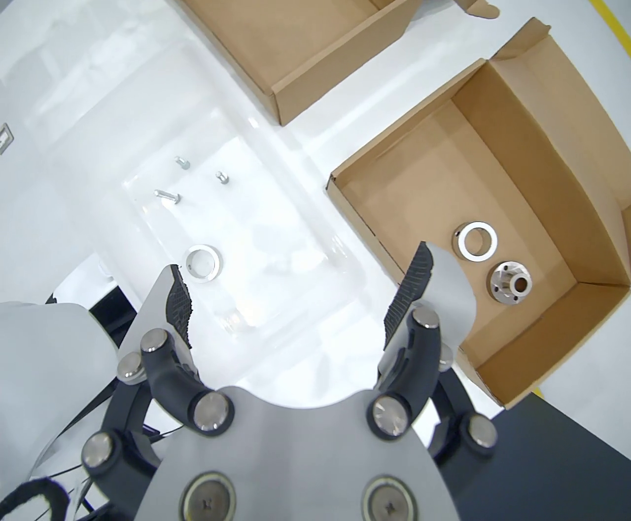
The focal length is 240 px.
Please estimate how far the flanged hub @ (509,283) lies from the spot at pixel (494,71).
About 0.244 m.
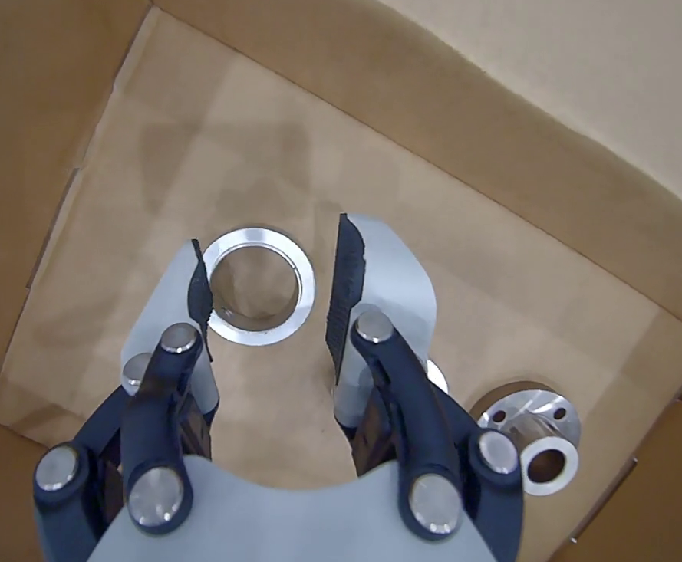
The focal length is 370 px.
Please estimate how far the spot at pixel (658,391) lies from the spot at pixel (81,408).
About 0.287 m.
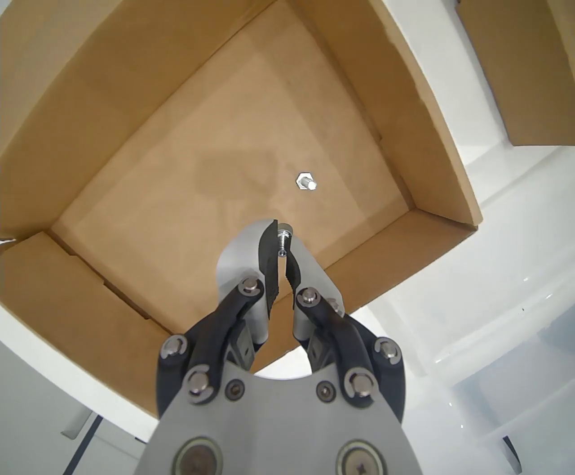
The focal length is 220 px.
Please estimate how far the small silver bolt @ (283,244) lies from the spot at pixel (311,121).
About 0.110 m.
